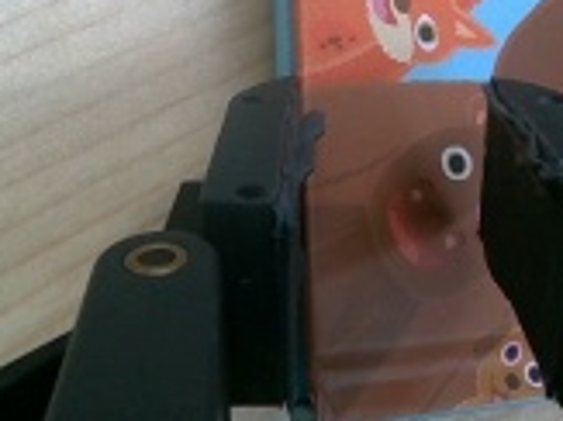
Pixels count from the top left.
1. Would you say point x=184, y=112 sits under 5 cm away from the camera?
no
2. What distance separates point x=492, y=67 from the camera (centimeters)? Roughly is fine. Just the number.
11
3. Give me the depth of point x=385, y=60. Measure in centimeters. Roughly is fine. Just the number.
10
